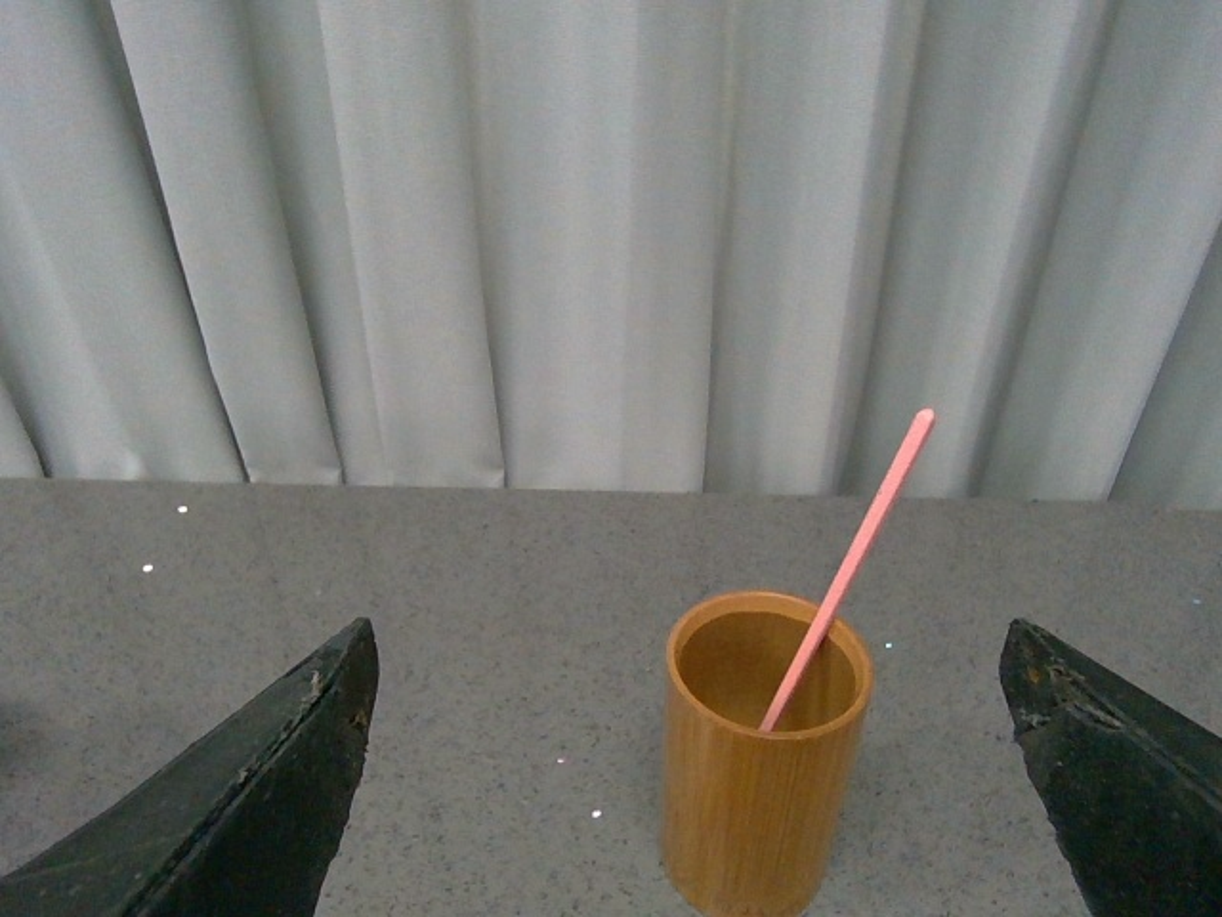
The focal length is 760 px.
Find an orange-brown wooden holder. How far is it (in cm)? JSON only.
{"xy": [753, 801], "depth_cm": 29.7}
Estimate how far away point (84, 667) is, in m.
0.48
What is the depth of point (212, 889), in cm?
6.6
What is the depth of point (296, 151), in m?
0.54
